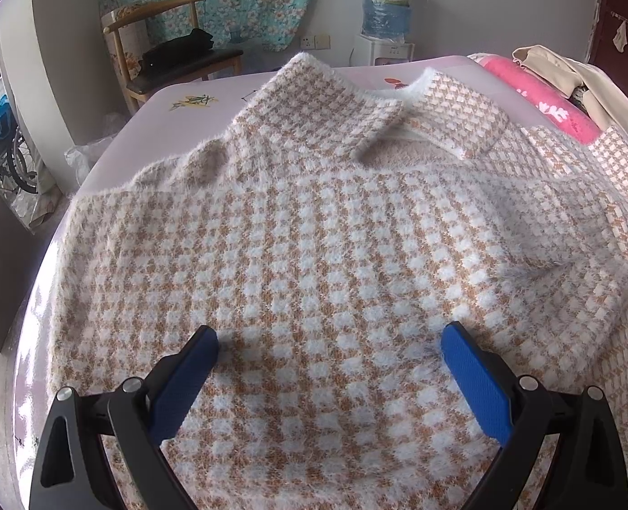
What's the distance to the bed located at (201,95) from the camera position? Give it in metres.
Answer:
0.304
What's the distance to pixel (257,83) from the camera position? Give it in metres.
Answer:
0.321
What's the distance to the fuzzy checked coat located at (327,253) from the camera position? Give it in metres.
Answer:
0.128
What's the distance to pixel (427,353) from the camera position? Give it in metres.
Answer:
0.096
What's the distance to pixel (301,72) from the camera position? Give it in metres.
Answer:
0.197
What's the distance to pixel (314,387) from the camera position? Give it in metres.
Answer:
0.094
